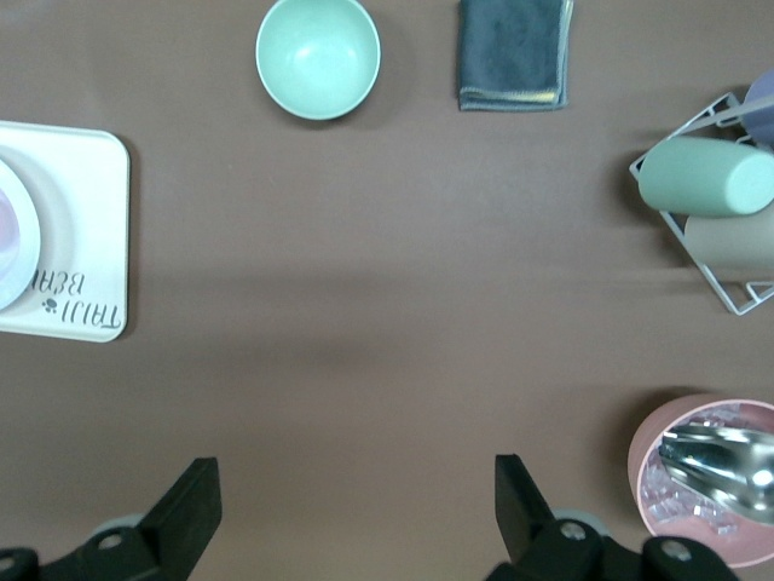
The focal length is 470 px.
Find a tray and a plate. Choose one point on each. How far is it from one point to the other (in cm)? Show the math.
Tray: at (74, 170), depth ≈ 58.2 cm
Plate: at (19, 226), depth ≈ 59.4 cm
Gap in the image plane ≈ 10.5 cm
Depth gap = 59.4 − 58.2 = 1.2 cm
Total distance = √(gap in the image plane² + depth gap²) = √(10.5² + 1.2²) = 10.6 cm
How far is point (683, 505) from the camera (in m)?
0.562
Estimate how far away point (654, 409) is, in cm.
59.2
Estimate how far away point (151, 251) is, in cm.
59.5
